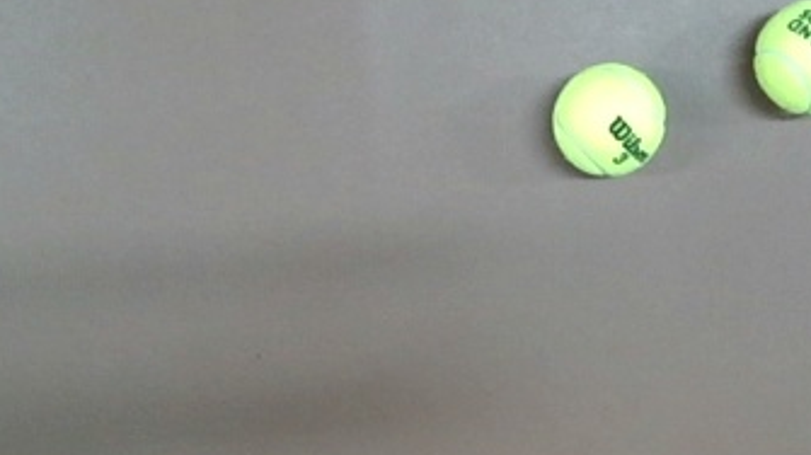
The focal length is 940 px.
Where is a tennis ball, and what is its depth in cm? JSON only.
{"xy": [611, 112], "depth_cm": 54.7}
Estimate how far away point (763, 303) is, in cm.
63.1
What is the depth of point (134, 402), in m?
0.648
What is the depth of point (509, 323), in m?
0.635
